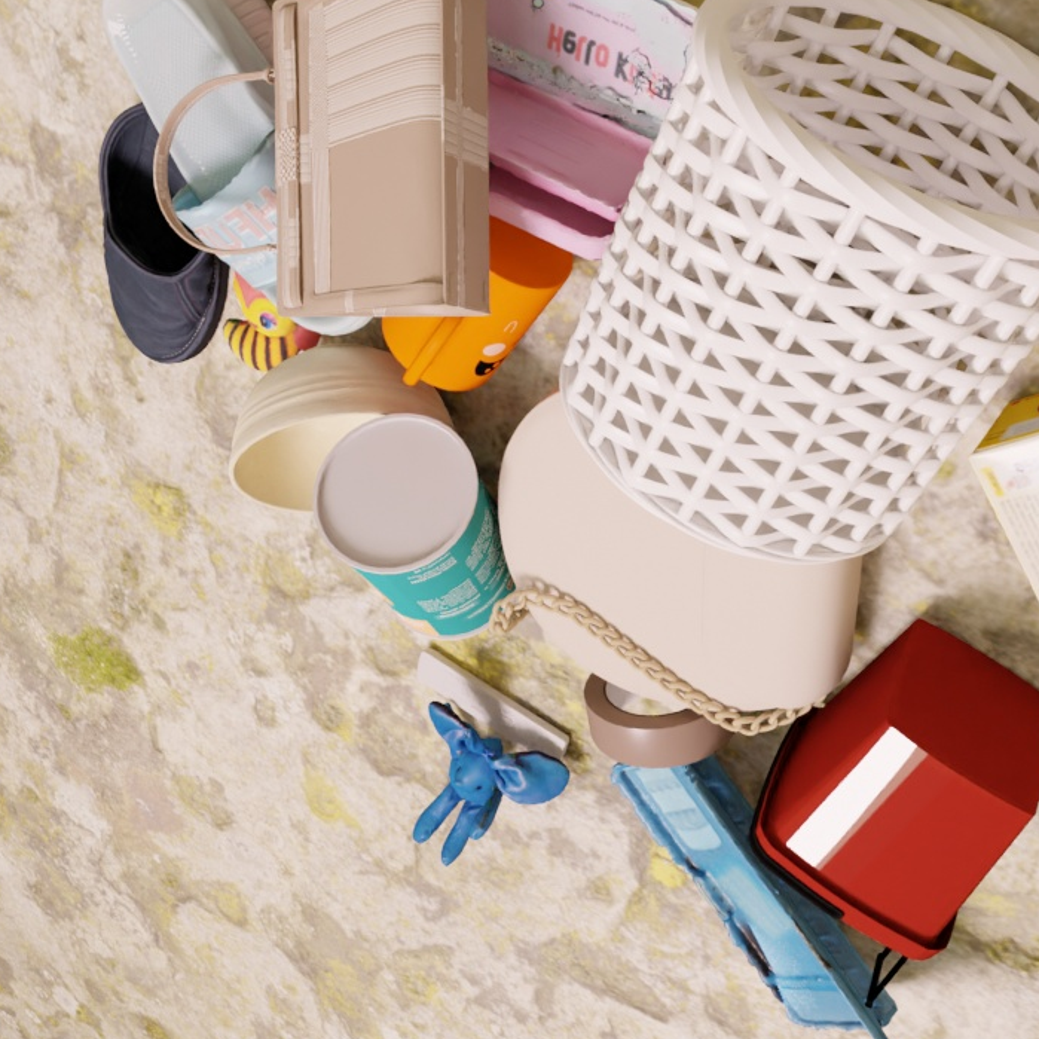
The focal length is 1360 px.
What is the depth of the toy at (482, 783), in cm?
102.5
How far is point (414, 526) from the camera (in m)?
0.806
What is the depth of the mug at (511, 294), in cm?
78.3
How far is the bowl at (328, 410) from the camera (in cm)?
89.0
